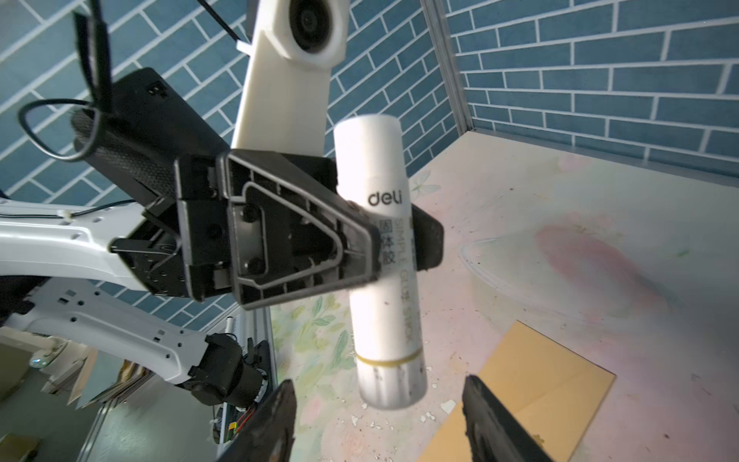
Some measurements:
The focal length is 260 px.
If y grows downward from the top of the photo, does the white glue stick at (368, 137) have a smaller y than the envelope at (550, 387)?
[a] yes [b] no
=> [a]
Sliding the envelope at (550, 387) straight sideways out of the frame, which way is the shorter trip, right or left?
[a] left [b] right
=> [b]
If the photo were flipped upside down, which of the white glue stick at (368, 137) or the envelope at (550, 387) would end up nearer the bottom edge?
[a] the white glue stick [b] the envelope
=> [a]
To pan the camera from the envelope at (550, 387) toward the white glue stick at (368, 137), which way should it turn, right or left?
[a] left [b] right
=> [a]
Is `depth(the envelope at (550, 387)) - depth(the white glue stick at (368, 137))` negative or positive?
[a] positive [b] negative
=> [a]
